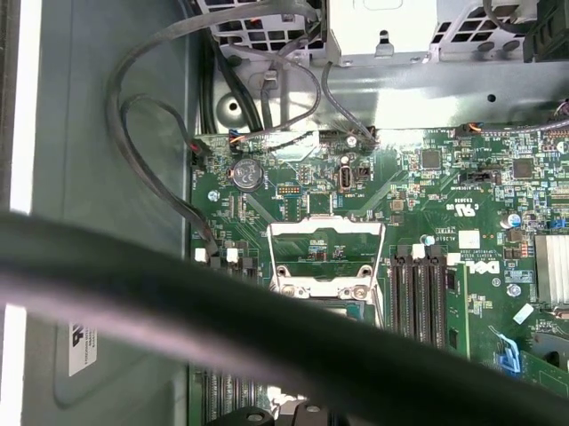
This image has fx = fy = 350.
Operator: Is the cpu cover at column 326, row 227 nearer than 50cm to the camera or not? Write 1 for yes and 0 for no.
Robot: 1
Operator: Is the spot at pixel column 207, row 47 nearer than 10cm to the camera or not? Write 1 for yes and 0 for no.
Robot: 0
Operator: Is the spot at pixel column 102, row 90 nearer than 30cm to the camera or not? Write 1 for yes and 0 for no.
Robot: 1
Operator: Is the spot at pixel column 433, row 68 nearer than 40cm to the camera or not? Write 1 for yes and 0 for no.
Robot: 1
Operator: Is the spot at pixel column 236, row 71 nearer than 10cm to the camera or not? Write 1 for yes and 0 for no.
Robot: 0
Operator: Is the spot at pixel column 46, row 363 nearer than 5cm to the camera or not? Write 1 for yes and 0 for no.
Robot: 0
